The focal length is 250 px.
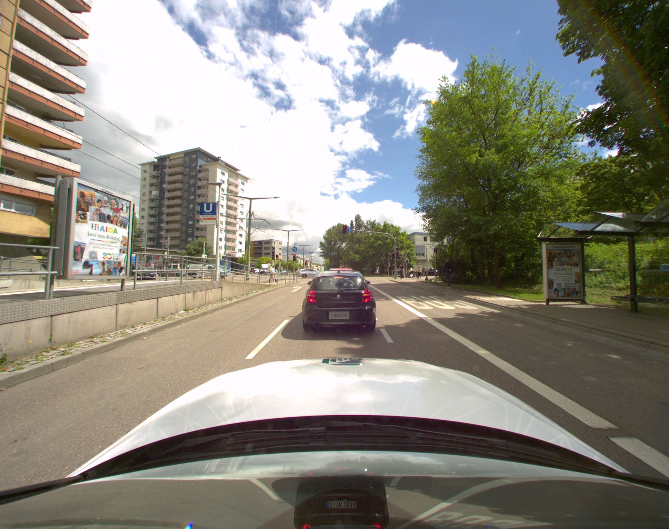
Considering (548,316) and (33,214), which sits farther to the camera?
(33,214)

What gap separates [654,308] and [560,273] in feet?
10.2

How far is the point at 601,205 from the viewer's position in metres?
24.2

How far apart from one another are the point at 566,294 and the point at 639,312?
1800mm

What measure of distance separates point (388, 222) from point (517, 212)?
47.7m

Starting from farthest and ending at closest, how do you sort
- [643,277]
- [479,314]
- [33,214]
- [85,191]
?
[33,214], [643,277], [479,314], [85,191]

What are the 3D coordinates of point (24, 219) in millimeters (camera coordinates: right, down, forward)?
(-26600, -3636, 21164)

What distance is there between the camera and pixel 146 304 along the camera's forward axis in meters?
6.32

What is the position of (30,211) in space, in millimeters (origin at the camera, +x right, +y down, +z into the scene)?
(-27983, -4605, 22652)

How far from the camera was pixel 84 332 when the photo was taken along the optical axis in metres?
4.76

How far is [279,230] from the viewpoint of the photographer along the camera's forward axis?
53.3m

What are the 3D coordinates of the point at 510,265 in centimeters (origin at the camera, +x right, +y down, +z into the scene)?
(1515, 21, 2208)

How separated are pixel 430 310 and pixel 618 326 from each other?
424cm

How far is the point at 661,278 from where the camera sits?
10417 millimetres

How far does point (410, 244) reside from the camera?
59.0m

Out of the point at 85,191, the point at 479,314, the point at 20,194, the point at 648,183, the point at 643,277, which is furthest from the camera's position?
the point at 20,194

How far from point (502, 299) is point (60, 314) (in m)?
12.8

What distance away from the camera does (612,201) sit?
23122mm

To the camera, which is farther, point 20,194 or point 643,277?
point 20,194

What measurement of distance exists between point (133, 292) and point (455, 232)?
16.2 meters

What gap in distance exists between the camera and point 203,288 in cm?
894

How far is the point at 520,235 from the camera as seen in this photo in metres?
15.0
